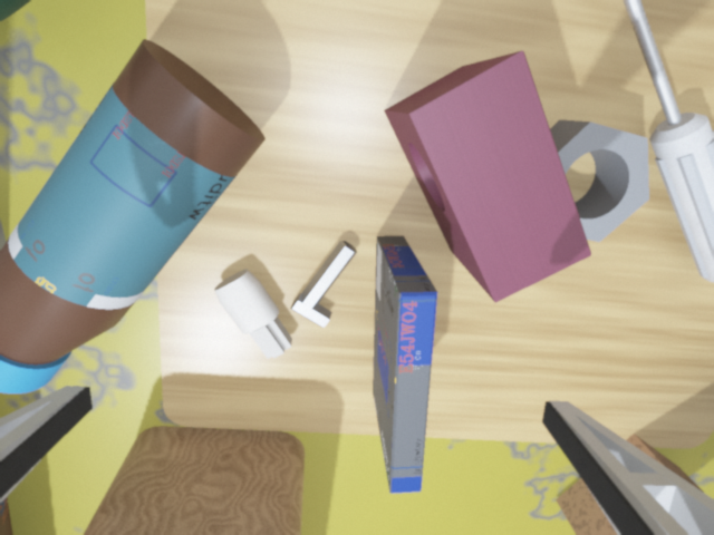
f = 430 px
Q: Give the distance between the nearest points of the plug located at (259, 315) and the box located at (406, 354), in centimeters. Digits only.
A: 4
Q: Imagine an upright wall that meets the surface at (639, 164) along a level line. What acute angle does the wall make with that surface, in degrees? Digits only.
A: 90
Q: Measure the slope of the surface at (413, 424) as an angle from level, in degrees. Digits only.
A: 0
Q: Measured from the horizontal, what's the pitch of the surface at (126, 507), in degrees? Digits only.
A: 90
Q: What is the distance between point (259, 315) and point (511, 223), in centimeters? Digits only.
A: 10
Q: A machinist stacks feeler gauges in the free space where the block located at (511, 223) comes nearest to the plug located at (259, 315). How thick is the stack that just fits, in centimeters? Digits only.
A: 7
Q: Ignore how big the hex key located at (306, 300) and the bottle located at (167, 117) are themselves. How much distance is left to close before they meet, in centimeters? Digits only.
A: 5
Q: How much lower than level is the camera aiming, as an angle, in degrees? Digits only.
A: 68
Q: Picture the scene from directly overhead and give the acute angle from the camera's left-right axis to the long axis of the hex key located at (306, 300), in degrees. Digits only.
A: 54
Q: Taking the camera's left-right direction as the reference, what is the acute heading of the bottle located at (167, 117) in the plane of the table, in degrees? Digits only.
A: 48
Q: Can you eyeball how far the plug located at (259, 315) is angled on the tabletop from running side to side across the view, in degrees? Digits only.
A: 62
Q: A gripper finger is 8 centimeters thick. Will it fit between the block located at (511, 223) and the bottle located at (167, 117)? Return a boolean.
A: False
